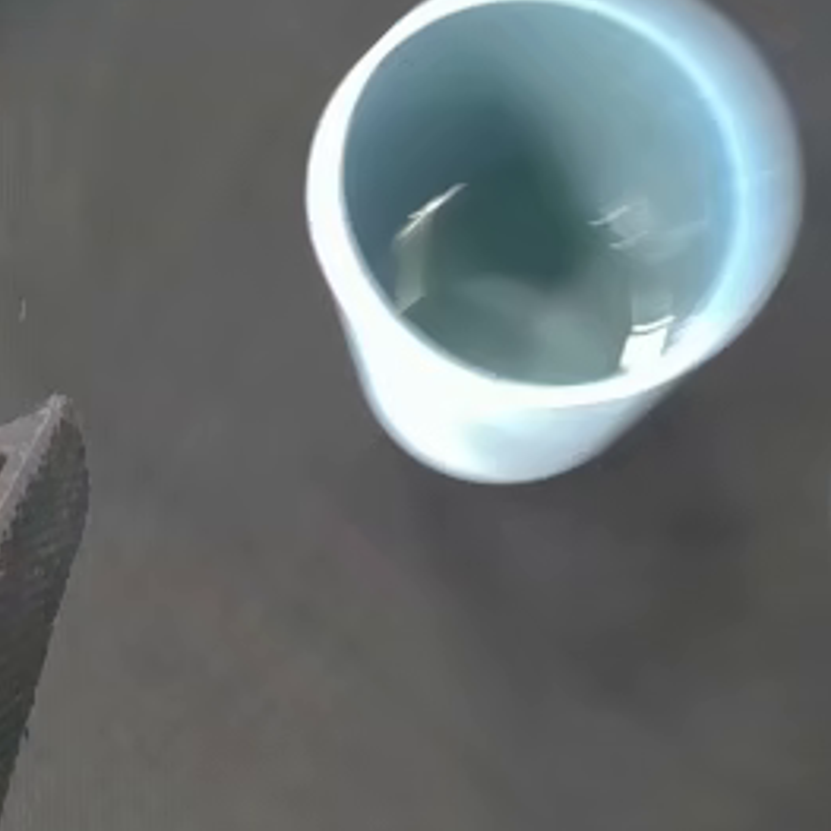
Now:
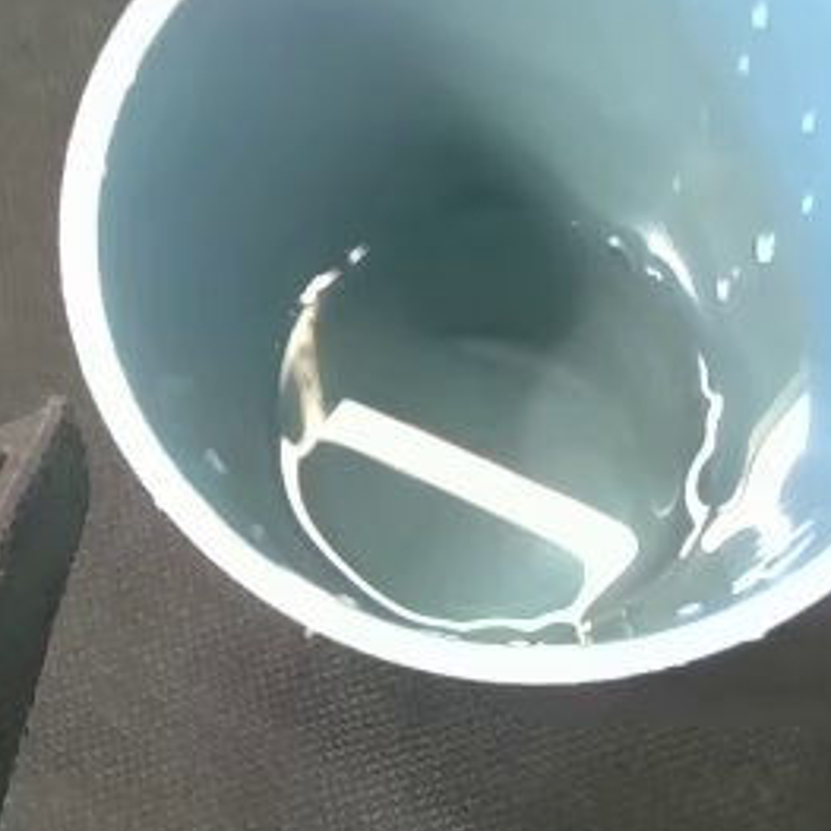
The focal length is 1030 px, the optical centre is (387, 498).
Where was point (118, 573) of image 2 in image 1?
[240, 396]
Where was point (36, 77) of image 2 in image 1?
[227, 46]
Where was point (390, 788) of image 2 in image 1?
[403, 562]
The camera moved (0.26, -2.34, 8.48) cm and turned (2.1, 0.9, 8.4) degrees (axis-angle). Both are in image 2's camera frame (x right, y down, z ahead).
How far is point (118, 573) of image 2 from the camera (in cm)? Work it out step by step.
In image 1: (240, 396)
Lens distortion: small
With the camera's turn undone = (240, 396) rotated by (-2.1, -0.9, -8.4) degrees = (213, 457)
Disparity in y = 457 - 573 = -116 px
Pixels from centre = 457 - 498 = -41 px
Depth = (focal length · move down - pixels from centre · move ahead) / disparity = (1030 · (-2.34) - (-41) · 8.48) / (-116) = (-2410.2 - (-347.68)) / (-116) = -2062.52 / (-116) = 17.8 cm
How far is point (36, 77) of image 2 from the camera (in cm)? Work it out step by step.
In image 1: (227, 46)
Lens distortion: small
With the camera's turn undone = (227, 46) rotated by (-2.1, -0.9, -8.4) degrees = (152, 118)
Disparity in x = 152 - 36 = 116 px
Pixels from centre = 152 - 387 = -235 px
Depth = (focal length · move right - pixels from centre · move ahead) / disparity = (1030 · 0.26 - (-235) · 8.48) / 116 = (267.8 - (-1992.8)) / 116 = 2260.6 / 116 = 19.5 cm
